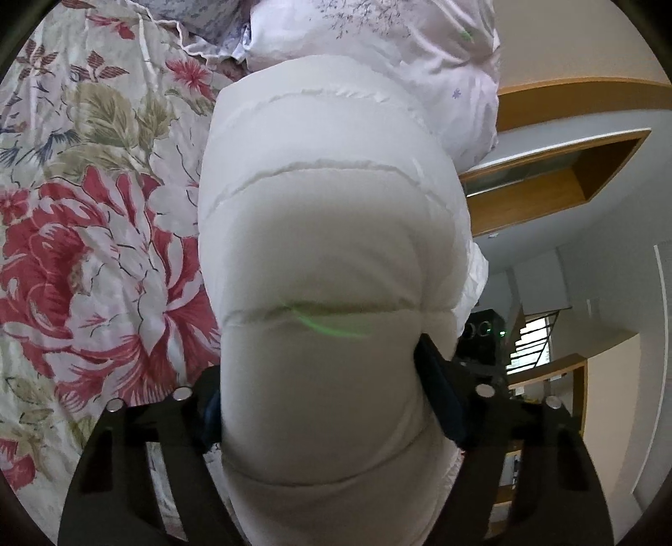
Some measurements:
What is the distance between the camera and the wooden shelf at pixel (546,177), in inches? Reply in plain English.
Its depth is about 47.3 in.

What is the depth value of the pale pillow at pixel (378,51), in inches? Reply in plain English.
Roughly 7.5 in.

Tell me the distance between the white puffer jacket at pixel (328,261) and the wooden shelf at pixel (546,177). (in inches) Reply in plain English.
Roughly 75.5 in.

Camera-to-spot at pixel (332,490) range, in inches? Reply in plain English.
Roughly 2.5 in.

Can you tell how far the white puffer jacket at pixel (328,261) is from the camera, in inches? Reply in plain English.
Roughly 2.9 in.

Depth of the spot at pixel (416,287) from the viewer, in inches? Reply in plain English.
3.6 in from the camera.

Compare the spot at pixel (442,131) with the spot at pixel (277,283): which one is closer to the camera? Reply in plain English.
The spot at pixel (277,283) is closer to the camera.

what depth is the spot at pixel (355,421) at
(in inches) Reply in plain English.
Close to 2.8 in.

